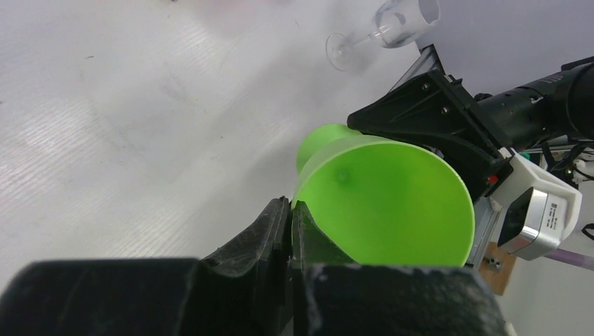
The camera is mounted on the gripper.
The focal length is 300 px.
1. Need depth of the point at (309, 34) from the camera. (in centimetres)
52.3
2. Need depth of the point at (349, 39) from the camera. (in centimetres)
58.1
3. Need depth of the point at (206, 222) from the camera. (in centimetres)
40.3
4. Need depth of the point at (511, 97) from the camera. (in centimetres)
25.7
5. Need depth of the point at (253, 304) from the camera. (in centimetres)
5.4
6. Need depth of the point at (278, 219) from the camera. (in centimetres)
11.1
